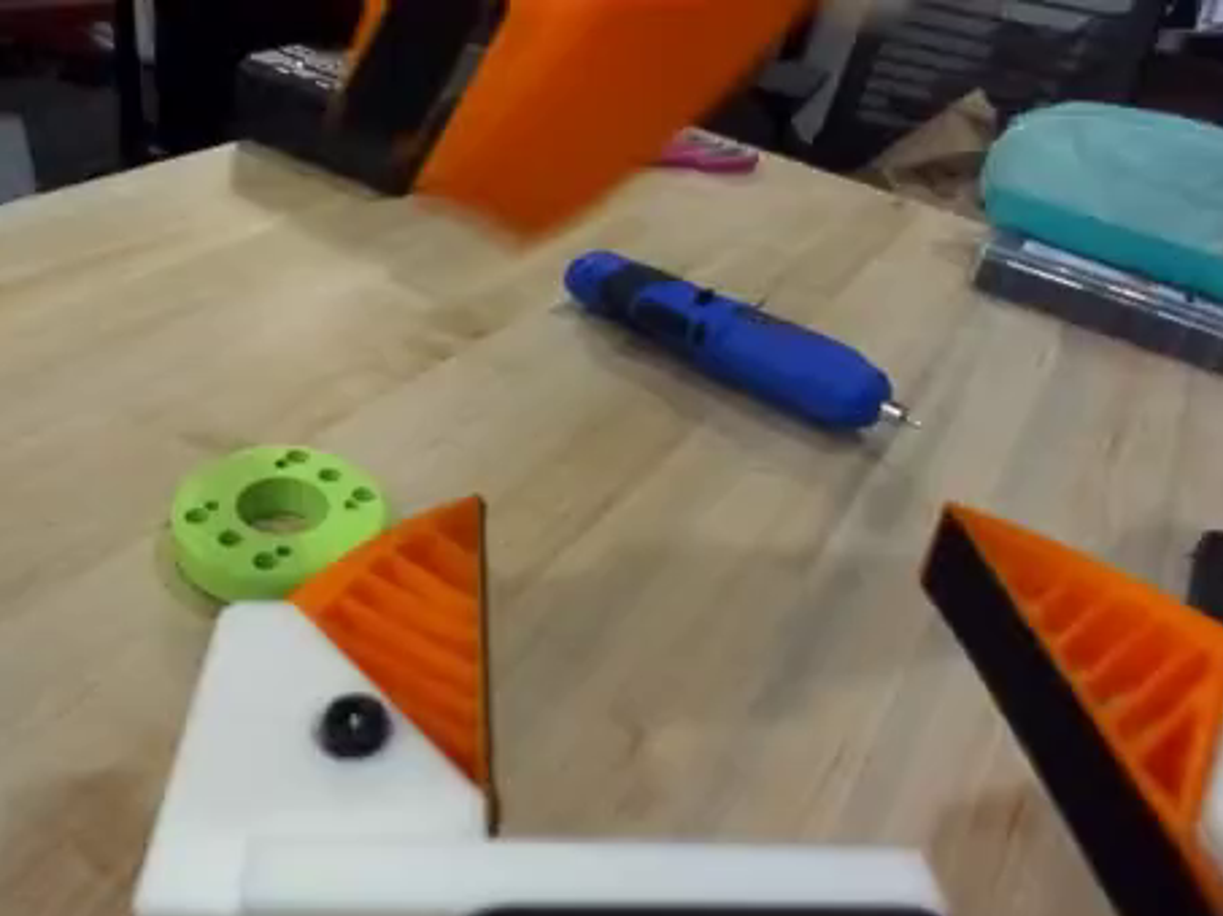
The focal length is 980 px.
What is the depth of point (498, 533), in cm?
44.3
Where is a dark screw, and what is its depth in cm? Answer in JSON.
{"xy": [355, 730], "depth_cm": 15.8}
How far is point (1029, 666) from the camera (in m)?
0.14
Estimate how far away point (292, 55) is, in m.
0.77
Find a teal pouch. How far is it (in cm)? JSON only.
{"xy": [1151, 190], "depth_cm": 68.9}
